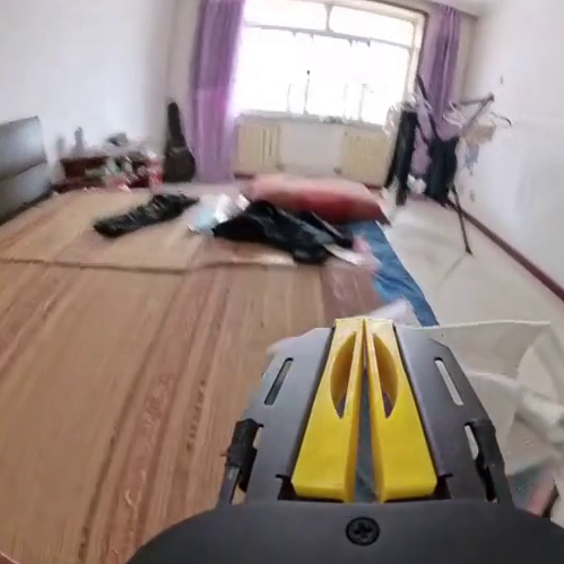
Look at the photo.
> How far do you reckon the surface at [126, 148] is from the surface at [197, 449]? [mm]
About 3275 mm.
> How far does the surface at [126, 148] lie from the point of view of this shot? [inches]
About 120.1 in.
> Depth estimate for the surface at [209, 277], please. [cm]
About 131.8 cm.
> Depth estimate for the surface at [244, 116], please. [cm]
About 498.0 cm.
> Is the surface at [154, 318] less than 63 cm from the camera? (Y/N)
N.
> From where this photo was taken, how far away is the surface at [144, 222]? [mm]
About 1829 mm.
